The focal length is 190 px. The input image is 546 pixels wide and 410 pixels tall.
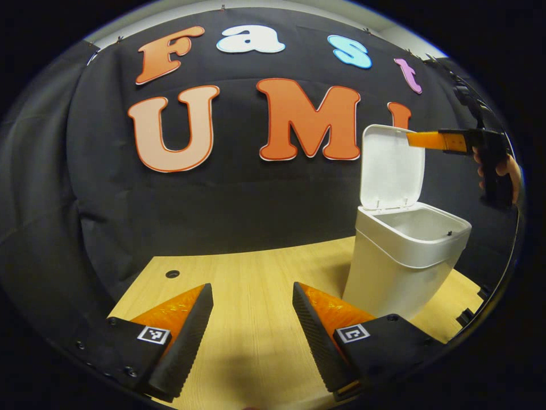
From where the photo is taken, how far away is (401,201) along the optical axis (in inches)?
14.33

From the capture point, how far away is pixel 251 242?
2.122 ft

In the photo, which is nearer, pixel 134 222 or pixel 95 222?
pixel 95 222

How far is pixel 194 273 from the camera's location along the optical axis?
541mm

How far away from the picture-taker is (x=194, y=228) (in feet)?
1.926

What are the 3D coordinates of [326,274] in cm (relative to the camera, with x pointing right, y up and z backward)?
(18.0, -25.0, -53.4)

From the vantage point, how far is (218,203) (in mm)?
569

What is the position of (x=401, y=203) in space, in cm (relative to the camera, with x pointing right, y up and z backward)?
(31.7, 0.7, -36.5)

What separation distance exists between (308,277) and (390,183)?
1.277 ft

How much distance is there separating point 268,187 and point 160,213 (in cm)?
38.3

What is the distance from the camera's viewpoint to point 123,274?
0.459 m

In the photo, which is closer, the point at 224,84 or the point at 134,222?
the point at 224,84

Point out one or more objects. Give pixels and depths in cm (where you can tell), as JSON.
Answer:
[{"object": "white garbage bin", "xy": [401, 267]}, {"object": "wooden desk", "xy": [251, 273], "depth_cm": 55.4}]

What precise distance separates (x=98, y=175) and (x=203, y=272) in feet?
1.778

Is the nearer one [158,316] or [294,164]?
[158,316]

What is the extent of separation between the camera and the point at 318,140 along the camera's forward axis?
0.547m

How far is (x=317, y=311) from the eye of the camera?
95mm

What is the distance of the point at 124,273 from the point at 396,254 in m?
0.803
